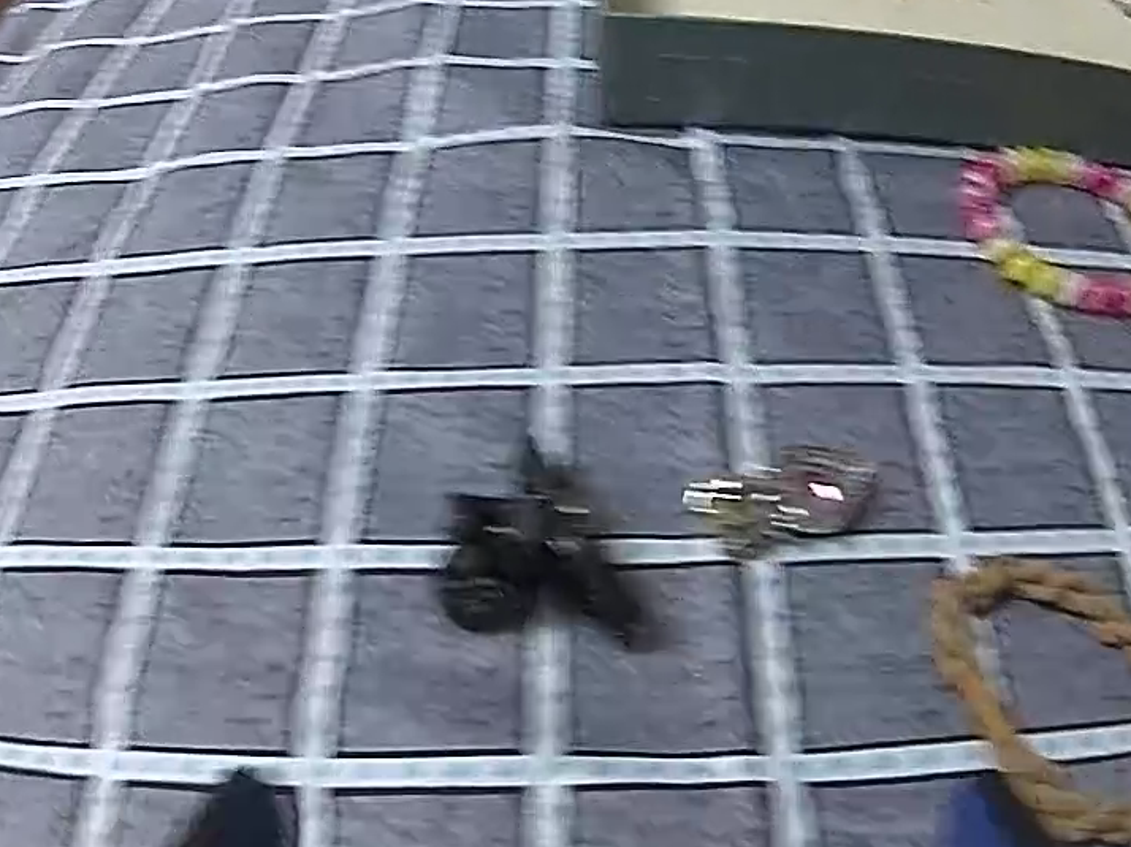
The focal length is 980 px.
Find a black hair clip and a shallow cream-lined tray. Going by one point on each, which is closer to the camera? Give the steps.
Black hair clip: at (521, 546), depth ≈ 16.6 cm
Shallow cream-lined tray: at (1093, 18), depth ≈ 31.5 cm
Depths: 16.6 < 31.5
Closer: black hair clip
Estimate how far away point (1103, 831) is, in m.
0.150
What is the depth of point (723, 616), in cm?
17.5
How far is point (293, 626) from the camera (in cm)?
17.1
